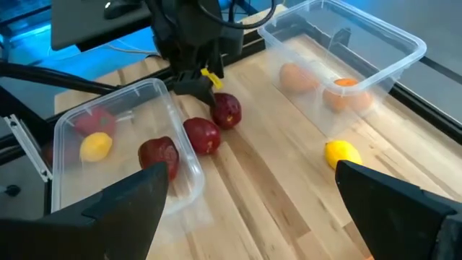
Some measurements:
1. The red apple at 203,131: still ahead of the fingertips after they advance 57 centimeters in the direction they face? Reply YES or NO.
NO
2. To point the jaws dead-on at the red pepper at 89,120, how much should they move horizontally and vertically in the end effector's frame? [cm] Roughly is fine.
28 centimeters left, 8 centimeters down
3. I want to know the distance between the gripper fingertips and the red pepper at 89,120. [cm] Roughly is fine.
42 centimeters
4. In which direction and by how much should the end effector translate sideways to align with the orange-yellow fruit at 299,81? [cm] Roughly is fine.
11 centimeters right
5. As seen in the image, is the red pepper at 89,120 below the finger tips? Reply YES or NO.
NO
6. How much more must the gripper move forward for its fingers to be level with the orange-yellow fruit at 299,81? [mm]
359 millimeters
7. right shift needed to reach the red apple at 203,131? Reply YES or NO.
NO
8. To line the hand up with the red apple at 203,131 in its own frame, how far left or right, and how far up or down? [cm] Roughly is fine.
7 centimeters left, 10 centimeters down
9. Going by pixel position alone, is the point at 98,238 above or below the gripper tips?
below
